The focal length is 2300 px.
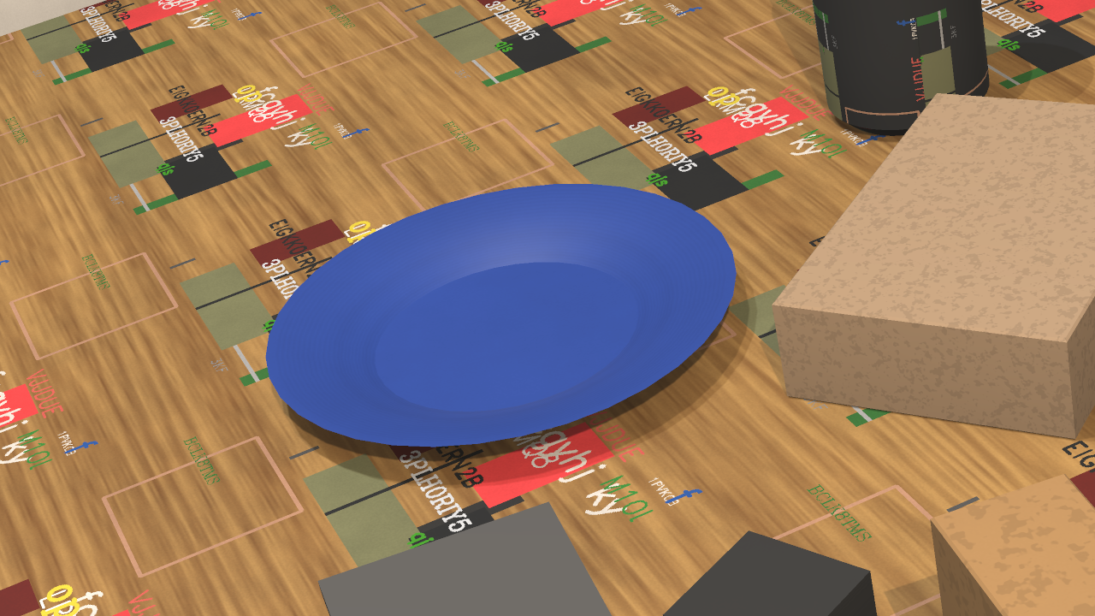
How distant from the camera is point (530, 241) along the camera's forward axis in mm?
887

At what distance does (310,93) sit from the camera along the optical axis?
41.74 inches

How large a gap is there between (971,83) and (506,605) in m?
0.33

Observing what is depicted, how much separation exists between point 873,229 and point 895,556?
13.6 centimetres

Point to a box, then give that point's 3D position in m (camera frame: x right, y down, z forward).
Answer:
(959, 275), at (0.134, -0.011, 0.751)

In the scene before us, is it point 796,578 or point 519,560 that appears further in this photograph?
point 519,560

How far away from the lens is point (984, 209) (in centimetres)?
78.3

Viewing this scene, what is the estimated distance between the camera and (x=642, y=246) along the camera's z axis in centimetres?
86.2

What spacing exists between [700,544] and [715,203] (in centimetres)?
21.5

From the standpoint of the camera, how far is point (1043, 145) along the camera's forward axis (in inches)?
31.99

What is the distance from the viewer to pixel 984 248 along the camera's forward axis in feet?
2.50

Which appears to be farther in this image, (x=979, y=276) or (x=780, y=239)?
(x=780, y=239)

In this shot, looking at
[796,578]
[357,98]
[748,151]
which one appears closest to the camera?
[796,578]

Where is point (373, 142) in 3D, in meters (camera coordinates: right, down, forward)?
(-0.076, -0.072, 1.005)

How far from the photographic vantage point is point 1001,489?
2.343 feet

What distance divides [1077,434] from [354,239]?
1.071ft

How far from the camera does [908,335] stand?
73.8 cm

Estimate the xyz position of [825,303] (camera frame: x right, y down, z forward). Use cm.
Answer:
(9.1, -0.2, 75.2)
